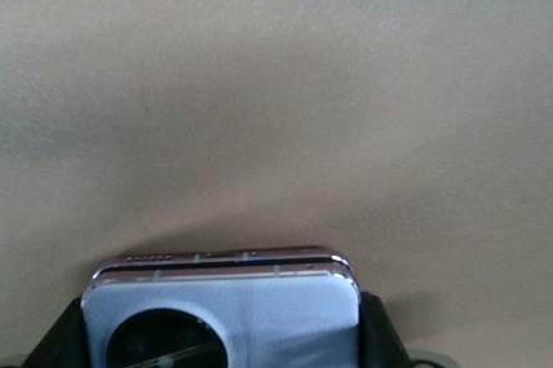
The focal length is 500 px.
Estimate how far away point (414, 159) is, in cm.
14.0
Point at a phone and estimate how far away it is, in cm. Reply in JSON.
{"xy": [219, 342], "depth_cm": 13.1}
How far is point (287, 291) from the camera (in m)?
0.13
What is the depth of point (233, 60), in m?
0.13
